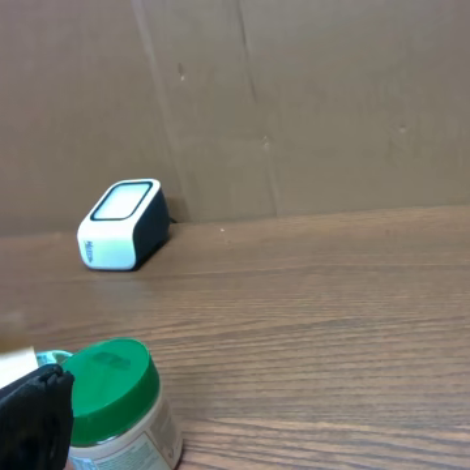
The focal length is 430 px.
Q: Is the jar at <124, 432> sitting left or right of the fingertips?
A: left
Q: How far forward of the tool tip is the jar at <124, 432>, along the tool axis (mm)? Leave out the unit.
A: 102
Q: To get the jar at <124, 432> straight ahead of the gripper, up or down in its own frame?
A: down
